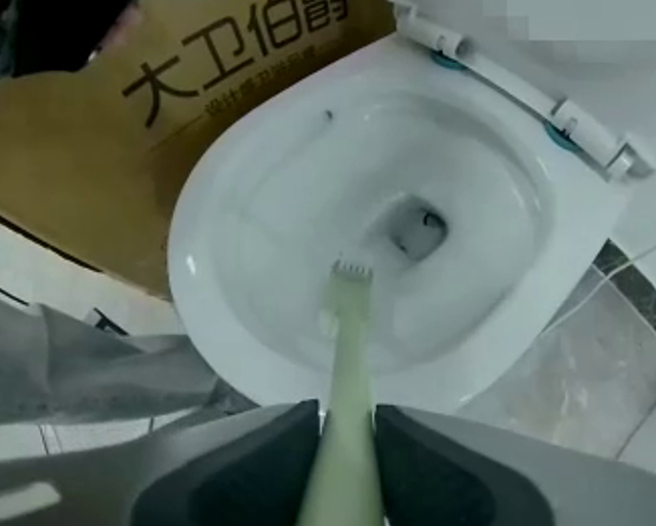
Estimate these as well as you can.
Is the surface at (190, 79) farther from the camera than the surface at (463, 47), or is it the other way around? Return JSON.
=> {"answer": "surface at (190, 79)"}
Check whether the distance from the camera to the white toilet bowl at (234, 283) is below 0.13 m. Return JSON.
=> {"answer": false}
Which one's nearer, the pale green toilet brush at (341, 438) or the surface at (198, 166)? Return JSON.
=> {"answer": "pale green toilet brush at (341, 438)"}
